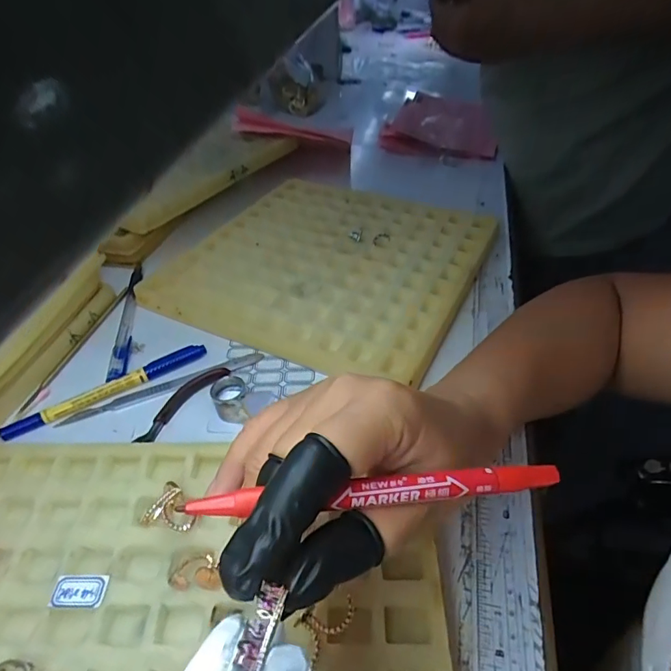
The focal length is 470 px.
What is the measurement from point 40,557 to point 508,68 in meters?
0.670

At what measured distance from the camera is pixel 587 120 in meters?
0.521

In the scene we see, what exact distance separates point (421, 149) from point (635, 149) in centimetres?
26.0

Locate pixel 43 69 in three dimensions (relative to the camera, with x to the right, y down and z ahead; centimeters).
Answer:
(-31.9, -29.0, 50.9)

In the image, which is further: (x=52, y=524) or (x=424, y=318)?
(x=424, y=318)

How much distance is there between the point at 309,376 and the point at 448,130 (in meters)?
0.463

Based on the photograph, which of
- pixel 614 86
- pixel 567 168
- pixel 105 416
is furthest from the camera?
pixel 567 168

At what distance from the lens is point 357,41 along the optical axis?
1.414 m

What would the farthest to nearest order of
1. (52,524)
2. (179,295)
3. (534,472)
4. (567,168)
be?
(567,168), (179,295), (52,524), (534,472)

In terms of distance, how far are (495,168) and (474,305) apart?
325 mm

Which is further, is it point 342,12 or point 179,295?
point 342,12

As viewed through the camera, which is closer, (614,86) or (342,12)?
(614,86)

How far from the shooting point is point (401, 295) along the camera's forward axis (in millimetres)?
387

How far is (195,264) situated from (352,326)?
17.4 centimetres

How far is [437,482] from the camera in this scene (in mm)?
161

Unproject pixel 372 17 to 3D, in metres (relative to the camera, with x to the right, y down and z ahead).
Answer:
(0.122, -1.059, 1.549)

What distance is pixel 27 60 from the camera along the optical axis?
50.4 centimetres

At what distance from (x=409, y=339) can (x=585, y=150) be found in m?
0.366

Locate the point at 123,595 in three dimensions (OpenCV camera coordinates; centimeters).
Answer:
(-10.0, 12.3, 22.0)

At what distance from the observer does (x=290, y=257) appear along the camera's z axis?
440 mm

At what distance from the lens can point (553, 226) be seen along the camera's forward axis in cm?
60.9

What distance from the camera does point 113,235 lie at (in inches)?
17.33

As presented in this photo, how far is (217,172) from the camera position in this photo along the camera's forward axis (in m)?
0.516
